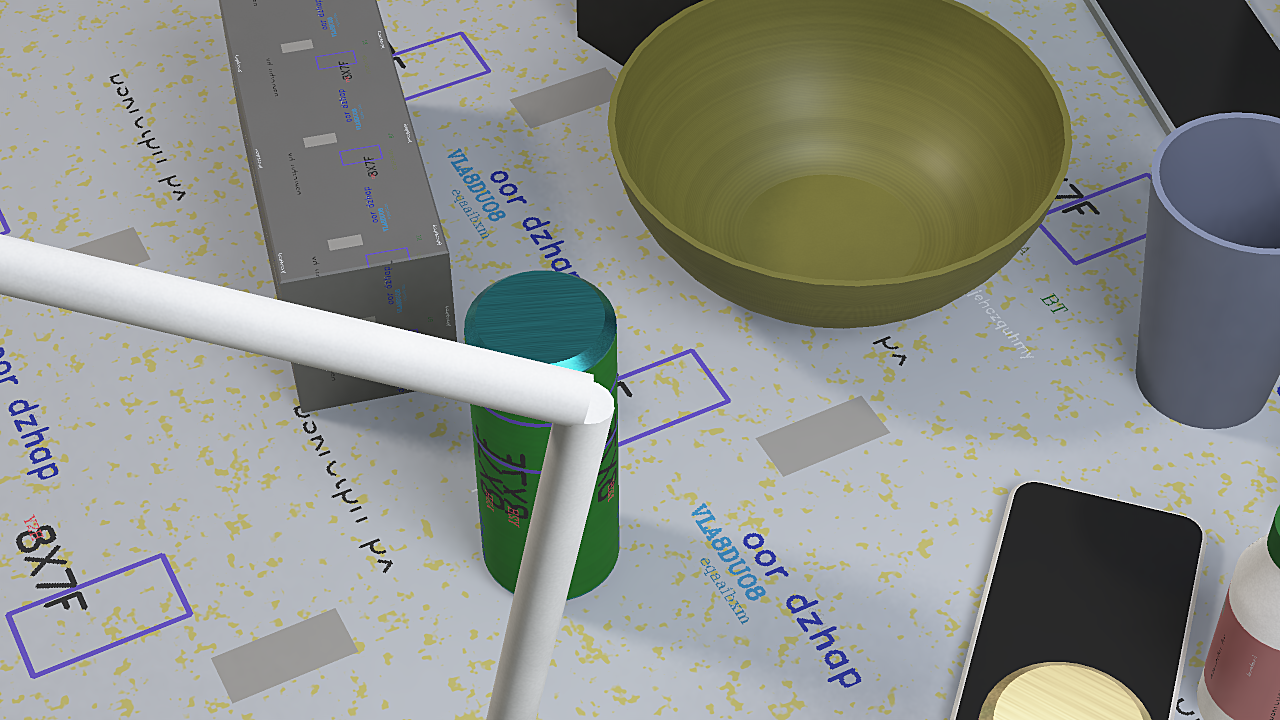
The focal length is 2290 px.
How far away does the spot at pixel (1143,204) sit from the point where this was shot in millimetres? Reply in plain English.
The spot at pixel (1143,204) appears at a camera distance of 1024 mm.
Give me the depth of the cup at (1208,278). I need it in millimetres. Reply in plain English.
The distance between the lens and the cup at (1208,278) is 864 mm.
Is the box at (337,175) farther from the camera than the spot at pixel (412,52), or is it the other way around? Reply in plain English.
Between the box at (337,175) and the spot at pixel (412,52), the object deeper in the scene is the spot at pixel (412,52).
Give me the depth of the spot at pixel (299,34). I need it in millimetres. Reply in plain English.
The depth of the spot at pixel (299,34) is 983 mm.
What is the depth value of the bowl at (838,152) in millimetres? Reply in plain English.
The bowl at (838,152) is at a depth of 1037 mm.
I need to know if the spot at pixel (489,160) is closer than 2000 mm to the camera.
Yes.
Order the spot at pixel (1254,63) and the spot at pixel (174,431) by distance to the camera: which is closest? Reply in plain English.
Weighing the spot at pixel (1254,63) against the spot at pixel (174,431) for camera distance, the nearer is the spot at pixel (174,431).
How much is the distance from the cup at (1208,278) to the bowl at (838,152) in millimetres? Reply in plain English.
The estimated distance from the bowl at (838,152) to the cup at (1208,278) is 222 mm.
